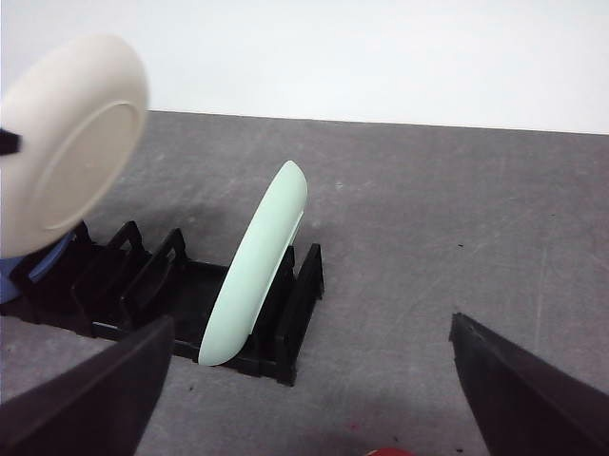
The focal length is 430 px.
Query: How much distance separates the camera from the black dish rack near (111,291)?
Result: approximately 0.486 m
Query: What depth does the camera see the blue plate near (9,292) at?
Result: approximately 0.449 m
